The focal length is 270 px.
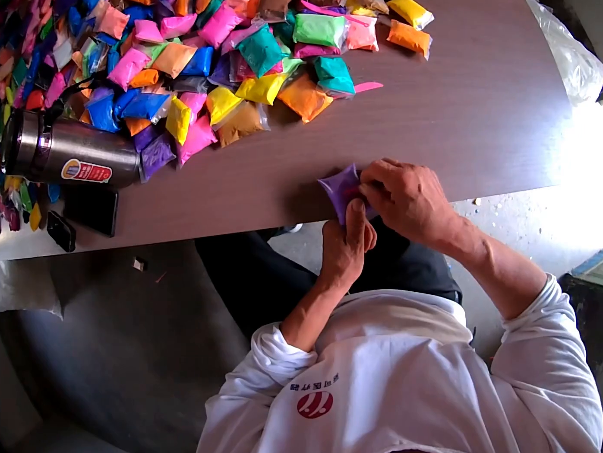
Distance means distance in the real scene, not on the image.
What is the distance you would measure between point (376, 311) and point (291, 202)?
0.207m

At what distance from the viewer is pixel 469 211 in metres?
0.944

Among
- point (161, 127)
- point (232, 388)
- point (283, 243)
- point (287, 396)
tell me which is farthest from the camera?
point (283, 243)

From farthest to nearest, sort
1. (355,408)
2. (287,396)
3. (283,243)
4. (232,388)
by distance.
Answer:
(283,243) → (232,388) → (287,396) → (355,408)

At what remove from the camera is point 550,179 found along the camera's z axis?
30.3 centimetres

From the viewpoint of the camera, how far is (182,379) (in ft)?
4.541

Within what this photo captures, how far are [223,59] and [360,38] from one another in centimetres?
19.3

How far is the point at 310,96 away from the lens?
0.307m

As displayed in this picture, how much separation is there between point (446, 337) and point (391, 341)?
4.12 inches

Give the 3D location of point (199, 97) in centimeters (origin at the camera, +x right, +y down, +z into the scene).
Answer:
(-14.0, -16.7, 30.5)

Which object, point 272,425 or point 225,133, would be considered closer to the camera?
point 272,425

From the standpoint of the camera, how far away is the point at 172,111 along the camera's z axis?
0.305m

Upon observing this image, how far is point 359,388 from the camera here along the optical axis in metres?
0.244

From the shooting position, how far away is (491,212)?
0.942 m

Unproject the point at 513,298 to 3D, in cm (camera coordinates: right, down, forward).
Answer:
(26.4, 9.8, 24.8)

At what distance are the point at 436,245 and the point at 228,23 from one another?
0.394 m

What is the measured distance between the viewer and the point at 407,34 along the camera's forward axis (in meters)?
0.283

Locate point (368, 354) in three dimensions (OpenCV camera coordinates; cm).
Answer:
(7.8, 15.9, 29.2)

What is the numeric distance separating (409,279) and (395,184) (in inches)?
8.43

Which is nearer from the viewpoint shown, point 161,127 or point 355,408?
point 355,408

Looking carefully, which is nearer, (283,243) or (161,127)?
(161,127)

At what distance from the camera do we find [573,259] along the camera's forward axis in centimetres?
90.6

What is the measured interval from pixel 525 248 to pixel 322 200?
126.0 cm
